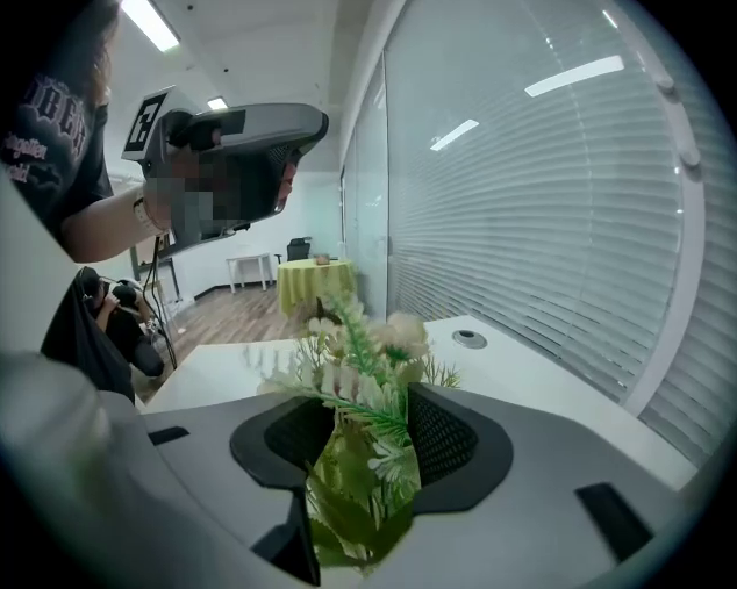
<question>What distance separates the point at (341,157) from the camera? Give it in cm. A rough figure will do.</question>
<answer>278 cm or so.</answer>
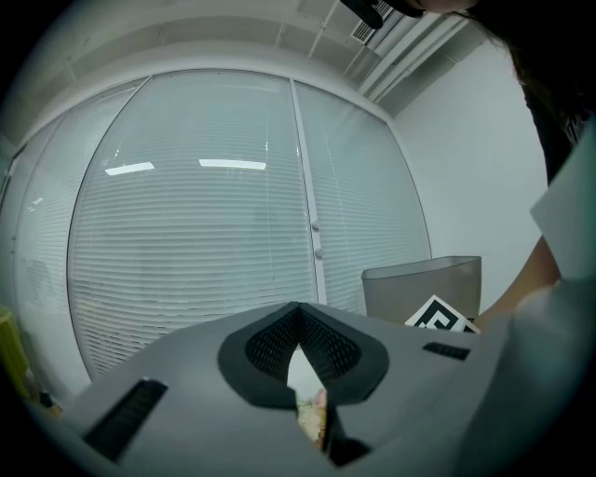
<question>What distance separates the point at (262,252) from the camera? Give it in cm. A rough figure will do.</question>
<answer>46 cm or so.</answer>
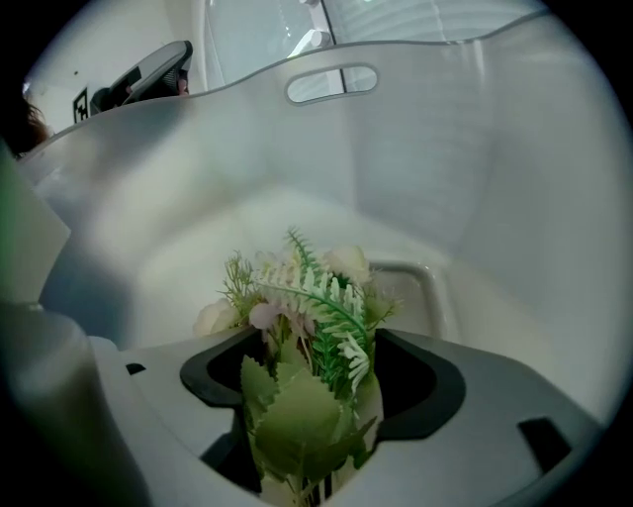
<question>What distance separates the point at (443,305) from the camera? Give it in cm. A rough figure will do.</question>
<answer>16 cm or so.</answer>
